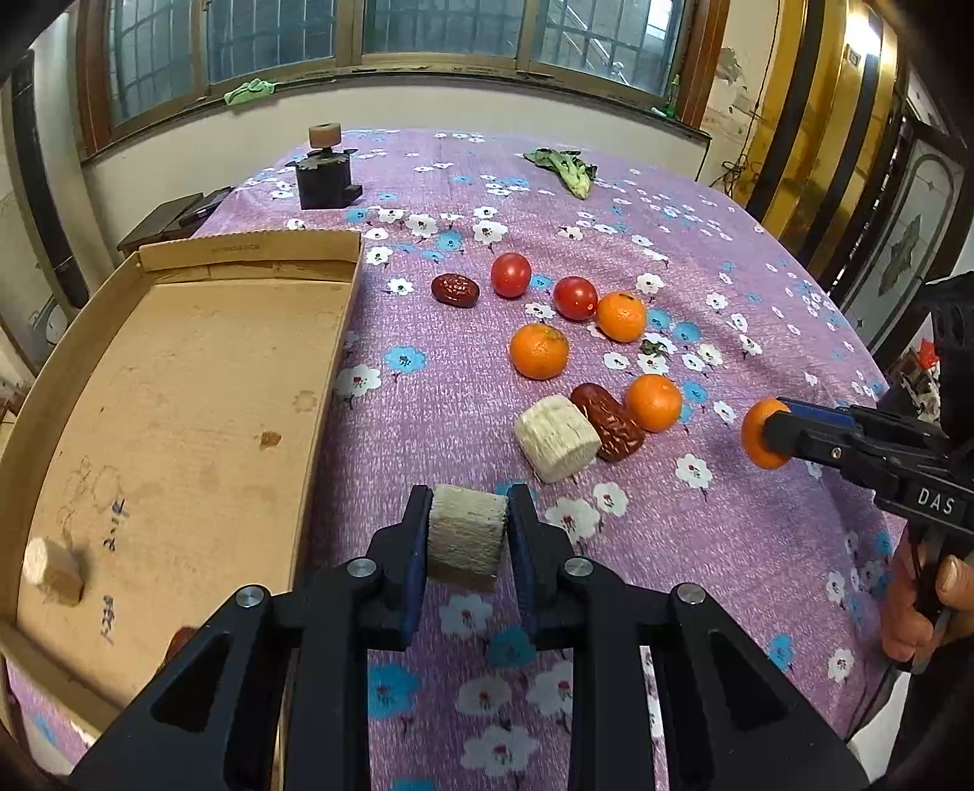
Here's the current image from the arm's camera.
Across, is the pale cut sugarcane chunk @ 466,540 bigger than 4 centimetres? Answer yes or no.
no
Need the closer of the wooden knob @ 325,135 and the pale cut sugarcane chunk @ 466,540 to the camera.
pale cut sugarcane chunk
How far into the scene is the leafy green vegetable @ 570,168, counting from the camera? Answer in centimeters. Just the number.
43.3
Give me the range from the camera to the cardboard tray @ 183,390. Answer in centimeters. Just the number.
17.0
